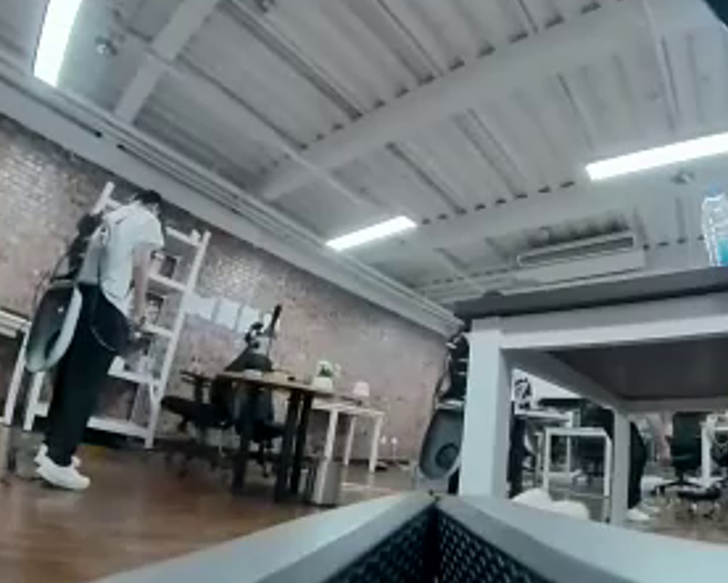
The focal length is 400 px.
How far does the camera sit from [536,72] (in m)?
2.179

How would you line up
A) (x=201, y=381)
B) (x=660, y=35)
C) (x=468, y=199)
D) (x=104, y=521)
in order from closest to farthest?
1. (x=104, y=521)
2. (x=660, y=35)
3. (x=201, y=381)
4. (x=468, y=199)

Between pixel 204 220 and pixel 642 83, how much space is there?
4.274 meters

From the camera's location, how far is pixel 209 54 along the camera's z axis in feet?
9.551

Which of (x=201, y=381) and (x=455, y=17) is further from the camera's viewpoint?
(x=201, y=381)

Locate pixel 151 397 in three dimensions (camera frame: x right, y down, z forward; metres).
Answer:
(-1.834, 0.883, 3.259)

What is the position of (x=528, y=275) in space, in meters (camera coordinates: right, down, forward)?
(2.121, -0.212, 4.838)

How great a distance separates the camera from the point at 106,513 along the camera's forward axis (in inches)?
57.77

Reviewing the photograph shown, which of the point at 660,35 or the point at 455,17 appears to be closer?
the point at 660,35

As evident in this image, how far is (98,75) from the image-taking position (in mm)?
3222

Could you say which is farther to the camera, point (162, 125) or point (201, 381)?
point (162, 125)

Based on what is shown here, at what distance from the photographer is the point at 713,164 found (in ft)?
8.418

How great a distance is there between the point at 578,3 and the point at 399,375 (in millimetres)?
5254

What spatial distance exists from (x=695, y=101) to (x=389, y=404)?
208.31 inches

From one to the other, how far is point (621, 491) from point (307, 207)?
436.1cm

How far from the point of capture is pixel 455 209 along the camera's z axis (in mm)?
4427

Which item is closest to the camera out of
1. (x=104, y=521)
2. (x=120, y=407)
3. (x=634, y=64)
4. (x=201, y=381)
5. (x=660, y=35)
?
(x=104, y=521)

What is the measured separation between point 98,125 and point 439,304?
15.117 feet

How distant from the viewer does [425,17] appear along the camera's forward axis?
2293 millimetres

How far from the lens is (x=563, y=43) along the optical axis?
199.5 centimetres

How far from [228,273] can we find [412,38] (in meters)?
3.122

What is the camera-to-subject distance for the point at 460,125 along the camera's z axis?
3.174m

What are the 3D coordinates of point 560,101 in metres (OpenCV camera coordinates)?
(1.466, -1.494, 2.647)
